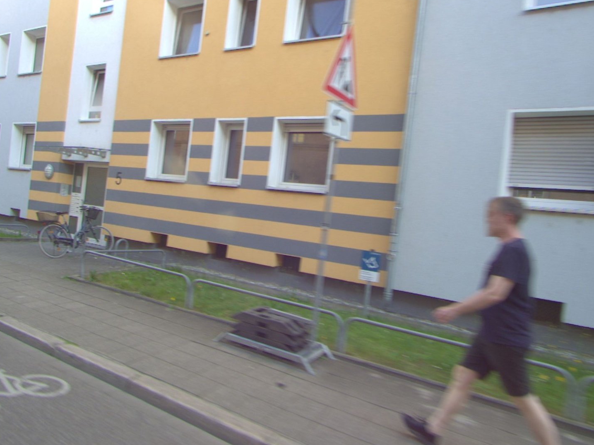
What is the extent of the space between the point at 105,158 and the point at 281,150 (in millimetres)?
5033

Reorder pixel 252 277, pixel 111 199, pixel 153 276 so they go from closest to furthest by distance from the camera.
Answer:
pixel 153 276, pixel 252 277, pixel 111 199

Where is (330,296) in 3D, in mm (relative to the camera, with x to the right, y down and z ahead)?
(607, 1299, 7438)

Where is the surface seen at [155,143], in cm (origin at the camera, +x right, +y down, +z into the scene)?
(-339, -182, 961)

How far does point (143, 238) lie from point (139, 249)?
43 centimetres

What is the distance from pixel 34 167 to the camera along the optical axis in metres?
11.5

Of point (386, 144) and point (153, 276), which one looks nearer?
point (386, 144)

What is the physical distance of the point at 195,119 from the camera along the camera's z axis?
8.86m

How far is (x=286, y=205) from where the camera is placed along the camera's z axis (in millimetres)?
7800

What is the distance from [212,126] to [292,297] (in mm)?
3979

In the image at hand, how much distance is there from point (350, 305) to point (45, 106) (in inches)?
408

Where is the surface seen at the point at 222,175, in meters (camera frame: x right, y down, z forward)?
(-1.64, -1.00, 8.92)

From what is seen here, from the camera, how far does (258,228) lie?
805cm

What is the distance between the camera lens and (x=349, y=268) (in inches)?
282

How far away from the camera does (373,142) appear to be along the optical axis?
7.08 meters

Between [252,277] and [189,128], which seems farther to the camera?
[189,128]

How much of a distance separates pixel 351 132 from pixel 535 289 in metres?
2.31

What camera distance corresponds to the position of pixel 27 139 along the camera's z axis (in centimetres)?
1255

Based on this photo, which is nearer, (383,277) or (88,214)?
(383,277)

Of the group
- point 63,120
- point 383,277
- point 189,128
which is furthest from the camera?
point 63,120

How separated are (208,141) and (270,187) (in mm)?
1896

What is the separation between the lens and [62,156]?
11.0m

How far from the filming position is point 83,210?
1116cm
